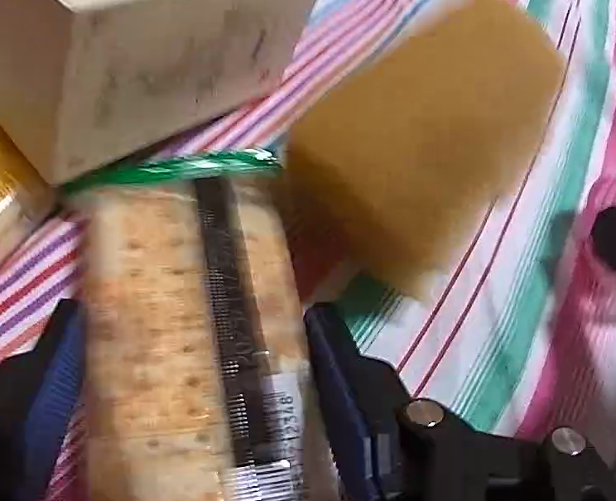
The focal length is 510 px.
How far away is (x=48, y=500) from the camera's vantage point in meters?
0.093

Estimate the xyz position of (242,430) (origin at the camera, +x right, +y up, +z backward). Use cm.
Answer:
(-1.1, -3.5, -9.5)

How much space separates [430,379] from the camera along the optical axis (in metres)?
0.128

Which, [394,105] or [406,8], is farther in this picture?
[406,8]

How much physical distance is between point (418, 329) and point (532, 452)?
5.8 cm

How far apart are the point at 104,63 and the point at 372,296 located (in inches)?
3.54

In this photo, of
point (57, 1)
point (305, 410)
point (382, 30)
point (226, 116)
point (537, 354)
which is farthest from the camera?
point (382, 30)

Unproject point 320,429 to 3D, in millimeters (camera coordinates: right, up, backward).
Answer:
(4, -36, -99)

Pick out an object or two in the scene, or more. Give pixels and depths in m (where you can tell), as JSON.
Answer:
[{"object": "striped tablecloth", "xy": [612, 31], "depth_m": 0.263}, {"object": "cream cardboard box", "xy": [140, 39], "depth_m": 0.099}, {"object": "long clear-wrapped cracker packet", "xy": [198, 345]}]

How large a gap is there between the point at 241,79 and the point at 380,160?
60 mm

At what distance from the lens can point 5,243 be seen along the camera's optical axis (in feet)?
0.373

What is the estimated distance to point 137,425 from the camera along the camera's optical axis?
0.092m

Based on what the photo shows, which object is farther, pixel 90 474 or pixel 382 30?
pixel 382 30

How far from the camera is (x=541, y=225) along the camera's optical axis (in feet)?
0.537

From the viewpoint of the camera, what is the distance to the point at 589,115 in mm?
205

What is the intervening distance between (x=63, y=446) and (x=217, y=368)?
0.042m

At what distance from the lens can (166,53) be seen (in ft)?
0.358

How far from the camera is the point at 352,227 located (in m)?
0.117
